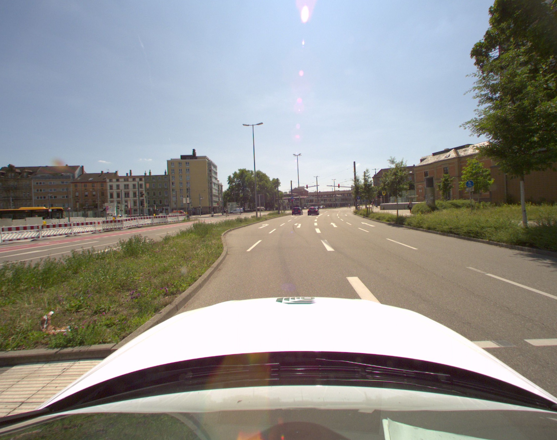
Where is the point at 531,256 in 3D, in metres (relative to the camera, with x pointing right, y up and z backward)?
(7.18, -1.03, -6.39)

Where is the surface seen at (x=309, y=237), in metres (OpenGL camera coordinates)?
(1.61, -0.87, -12.40)

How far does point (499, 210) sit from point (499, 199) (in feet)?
31.8

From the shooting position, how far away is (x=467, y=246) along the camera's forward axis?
8236mm

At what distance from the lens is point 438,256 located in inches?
271

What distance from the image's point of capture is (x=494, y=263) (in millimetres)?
5781

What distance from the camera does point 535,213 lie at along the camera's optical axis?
1506 cm

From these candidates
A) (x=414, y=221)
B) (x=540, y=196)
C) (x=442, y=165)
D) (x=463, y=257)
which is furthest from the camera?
(x=442, y=165)

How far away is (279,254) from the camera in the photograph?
8065 millimetres

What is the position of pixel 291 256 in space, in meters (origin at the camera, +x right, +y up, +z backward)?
(0.41, -1.12, -7.46)

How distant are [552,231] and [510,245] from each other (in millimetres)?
1303

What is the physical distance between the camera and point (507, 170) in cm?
763

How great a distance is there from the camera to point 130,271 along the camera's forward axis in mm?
5361

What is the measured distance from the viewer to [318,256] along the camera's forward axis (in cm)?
733

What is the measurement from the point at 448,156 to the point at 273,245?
202 feet

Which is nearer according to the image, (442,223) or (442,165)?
(442,223)

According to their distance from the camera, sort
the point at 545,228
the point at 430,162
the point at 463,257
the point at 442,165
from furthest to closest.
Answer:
1. the point at 430,162
2. the point at 442,165
3. the point at 545,228
4. the point at 463,257

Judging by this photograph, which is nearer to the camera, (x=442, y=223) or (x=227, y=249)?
(x=227, y=249)

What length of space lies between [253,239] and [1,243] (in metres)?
15.8

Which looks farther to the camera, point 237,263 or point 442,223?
point 442,223

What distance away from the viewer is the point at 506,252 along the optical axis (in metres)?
6.99

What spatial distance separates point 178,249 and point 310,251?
4881mm

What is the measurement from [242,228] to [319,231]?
6.51 metres
